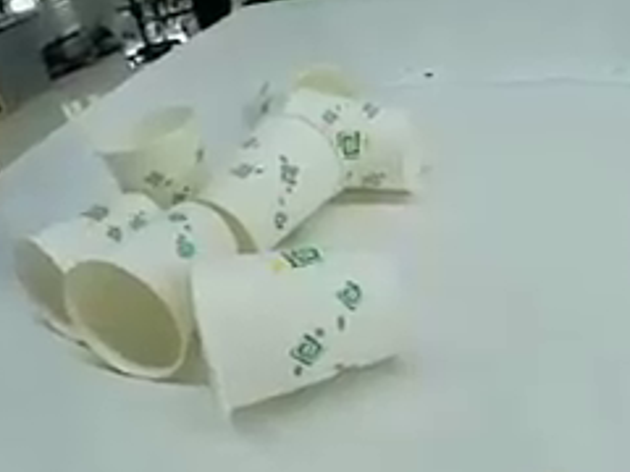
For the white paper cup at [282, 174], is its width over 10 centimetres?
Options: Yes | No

No

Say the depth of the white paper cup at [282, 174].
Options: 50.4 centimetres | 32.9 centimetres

32.9 centimetres

